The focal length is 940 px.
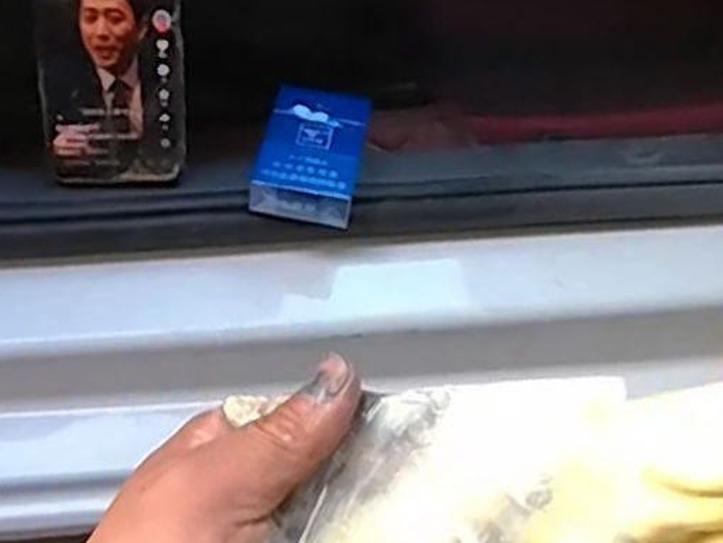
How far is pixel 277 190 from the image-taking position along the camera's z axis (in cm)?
51.0

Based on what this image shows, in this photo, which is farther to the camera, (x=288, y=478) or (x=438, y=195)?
(x=438, y=195)

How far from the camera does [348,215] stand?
0.518m

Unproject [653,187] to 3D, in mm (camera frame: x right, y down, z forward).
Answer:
(173, -50, 587)

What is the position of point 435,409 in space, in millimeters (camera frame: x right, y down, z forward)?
(24, 46, 311)

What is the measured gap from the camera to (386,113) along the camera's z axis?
0.654m

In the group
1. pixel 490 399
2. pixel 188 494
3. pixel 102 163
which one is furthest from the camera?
pixel 102 163

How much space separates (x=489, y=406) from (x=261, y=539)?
85mm

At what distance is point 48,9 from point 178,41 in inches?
2.70

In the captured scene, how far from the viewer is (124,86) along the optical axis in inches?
19.66

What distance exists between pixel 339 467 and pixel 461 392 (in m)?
0.048

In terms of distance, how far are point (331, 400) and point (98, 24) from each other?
0.908ft

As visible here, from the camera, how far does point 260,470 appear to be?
29.2 cm

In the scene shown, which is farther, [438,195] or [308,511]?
[438,195]

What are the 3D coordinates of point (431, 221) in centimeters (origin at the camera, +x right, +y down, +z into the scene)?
(3.9, -2.8, 54.8)

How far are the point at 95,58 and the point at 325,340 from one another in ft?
0.650

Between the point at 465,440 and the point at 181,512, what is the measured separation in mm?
95

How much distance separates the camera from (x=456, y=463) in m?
0.307

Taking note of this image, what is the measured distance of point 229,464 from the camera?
11.32 inches

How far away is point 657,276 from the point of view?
588 millimetres

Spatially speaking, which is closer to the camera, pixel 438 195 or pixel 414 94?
pixel 438 195

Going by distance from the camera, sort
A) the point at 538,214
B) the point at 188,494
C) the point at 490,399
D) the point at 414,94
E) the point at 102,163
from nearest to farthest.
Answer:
1. the point at 188,494
2. the point at 490,399
3. the point at 102,163
4. the point at 538,214
5. the point at 414,94

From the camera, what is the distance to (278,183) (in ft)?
1.674
